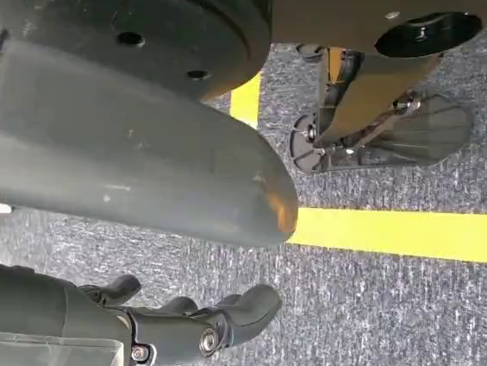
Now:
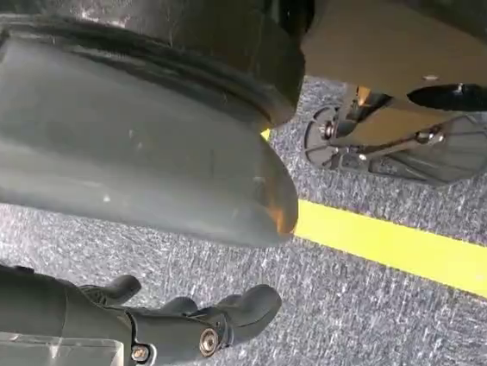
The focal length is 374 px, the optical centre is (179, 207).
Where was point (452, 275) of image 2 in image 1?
[466, 250]
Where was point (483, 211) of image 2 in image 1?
[480, 180]
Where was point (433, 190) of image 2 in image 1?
[425, 170]
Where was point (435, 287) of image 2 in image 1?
[454, 265]
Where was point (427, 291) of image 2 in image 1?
[447, 271]
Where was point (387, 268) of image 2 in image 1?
[400, 257]
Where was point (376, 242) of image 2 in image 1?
[383, 233]
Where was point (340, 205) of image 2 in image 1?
[339, 205]
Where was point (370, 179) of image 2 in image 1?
[362, 173]
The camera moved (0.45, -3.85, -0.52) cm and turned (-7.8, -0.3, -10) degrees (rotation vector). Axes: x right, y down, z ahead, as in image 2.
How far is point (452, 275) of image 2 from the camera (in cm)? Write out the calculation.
Same point in image 1: (466, 250)
Lens distortion: small
With the camera's turn undone = (466, 250) rotated by (7.8, 0.3, 10) degrees = (457, 248)
Disparity in y = 248 − 275 = -27 px
Pixels from centre = 248 − 207 = 41 px
Depth = (focal length × move down − pixels from centre × move ahead) / disparity = (374 × (-3.85) − 41 × (-0.52)) / (-27) = (-1439.9 − (-21.32)) / (-27) = -1418.58 / (-27) = 52.5 cm
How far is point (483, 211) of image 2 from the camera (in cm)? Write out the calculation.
Same point in image 1: (480, 180)
Lens distortion: small
With the camera's turn undone = (480, 180) rotated by (7.8, 0.3, 10) degrees = (491, 182)
Disparity in y = 182 − 211 = -29 px
Pixels from centre = 182 − 207 = -25 px
Depth = (focal length × move down − pixels from centre × move ahead) / disparity = (374 × (-3.85) − (-25) × (-0.52)) / (-29) = (-1439.9 − 13) / (-29) = -1452.9 / (-29) = 50.1 cm
